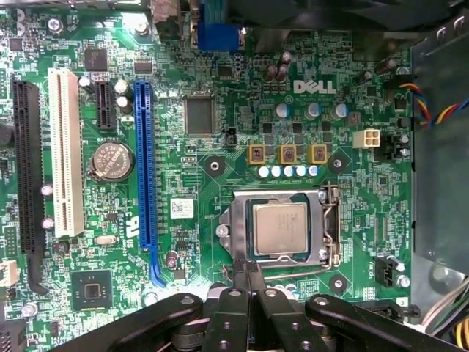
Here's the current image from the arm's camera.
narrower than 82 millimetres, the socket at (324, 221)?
yes
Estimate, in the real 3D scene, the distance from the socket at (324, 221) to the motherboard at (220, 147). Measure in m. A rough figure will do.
approx. 0.08 metres
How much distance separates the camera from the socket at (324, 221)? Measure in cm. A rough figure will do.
approx. 18 centimetres
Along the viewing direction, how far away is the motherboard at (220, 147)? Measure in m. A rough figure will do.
approx. 0.17 metres
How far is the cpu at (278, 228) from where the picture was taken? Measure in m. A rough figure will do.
approx. 0.17 metres
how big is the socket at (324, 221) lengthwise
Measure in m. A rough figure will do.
approx. 0.08 metres
